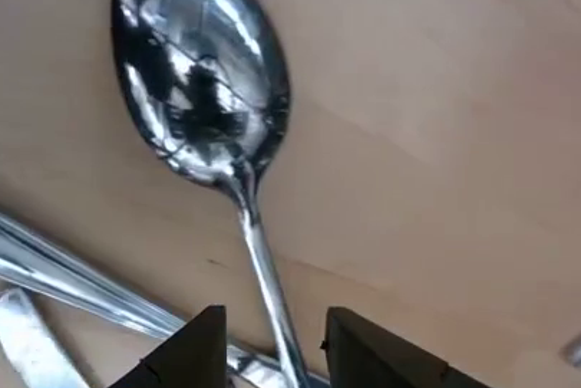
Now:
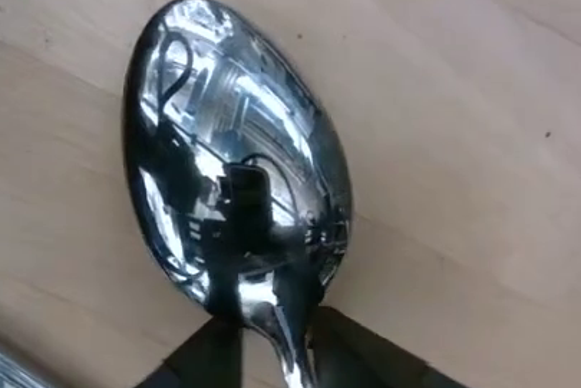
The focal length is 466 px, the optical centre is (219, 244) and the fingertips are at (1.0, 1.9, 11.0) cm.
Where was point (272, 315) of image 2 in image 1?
[231, 180]
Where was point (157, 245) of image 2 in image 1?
[142, 128]
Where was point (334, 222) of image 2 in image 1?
[278, 109]
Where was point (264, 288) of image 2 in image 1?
[225, 159]
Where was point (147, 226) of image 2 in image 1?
[134, 112]
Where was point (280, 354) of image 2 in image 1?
[237, 209]
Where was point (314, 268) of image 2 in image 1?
[263, 144]
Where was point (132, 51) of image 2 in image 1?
out of view
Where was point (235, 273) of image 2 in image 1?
[202, 149]
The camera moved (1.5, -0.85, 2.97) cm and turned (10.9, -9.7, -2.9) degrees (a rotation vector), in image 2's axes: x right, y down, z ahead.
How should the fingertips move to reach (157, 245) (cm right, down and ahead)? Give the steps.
Match in image 1: (142, 128)
Lens distortion: small
Corrected for the turn = (142, 128) rotated by (-10.9, 9.7, 2.9) degrees = (226, 218)
Disparity in x = 226 - 157 = 69 px
Pixels from centre = 226 - 219 = 7 px
Depth = (focal length * move right - pixels from centre * move ahead) / disparity = (466 * 1.5 - 7 * 2.97) / 69 = (699 - 20.79) / 69 = 678.21 / 69 = 9.8 cm
Right of the camera = (x - centre x) * depth / focal length = (157 - 219) * 9.8 / 466 = -1.3 cm
Down from the camera = (y - centre y) * depth / focal length = (245 - 244) * 9.8 / 466 = 0.0 cm
From the fingertips = (right, down, depth) - fingertips = (-1.3, 0.0, 9.8) - (1.0, 1.9, 11.0) = (-2.3, -1.9, -1.2) cm
Would the fingertips close on that exact spot? no
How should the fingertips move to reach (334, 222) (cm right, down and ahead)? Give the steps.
Match in image 1: (278, 109)
Lens distortion: small
Corrected for the turn = (278, 109) rotated by (-10.9, 9.7, 2.9) degrees = (362, 203)
Disparity in x = 362 - 334 = 28 px
Pixels from centre = 362 - 219 = 143 px
Depth = (focal length * move right - pixels from centre * move ahead) / disparity = (466 * 1.5 - 143 * 2.97) / 28 = (699 - 424.71) / 28 = 274.29 / 28 = 9.8 cm
Right of the camera = (x - centre x) * depth / focal length = (334 - 219) * 9.8 / 466 = 2.4 cm
Down from the camera = (y - centre y) * depth / focal length = (222 - 244) * 9.8 / 466 = -0.5 cm
From the fingertips = (right, down, depth) - fingertips = (2.4, -0.5, 9.8) - (1.0, 1.9, 11.0) = (1.4, -2.4, -1.2) cm
Would the fingertips close on that exact spot? no
